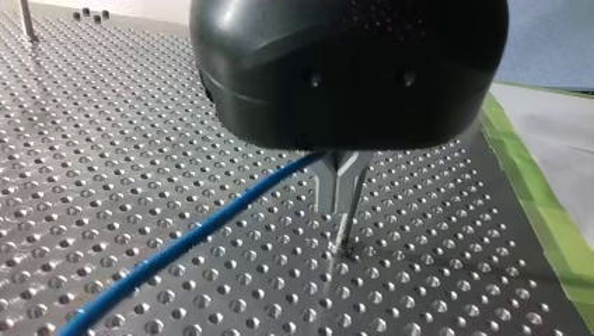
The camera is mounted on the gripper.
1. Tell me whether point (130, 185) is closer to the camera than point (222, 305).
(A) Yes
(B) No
(B) No
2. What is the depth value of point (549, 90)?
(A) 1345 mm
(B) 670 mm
(B) 670 mm
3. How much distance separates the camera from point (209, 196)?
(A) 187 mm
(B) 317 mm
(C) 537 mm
(B) 317 mm
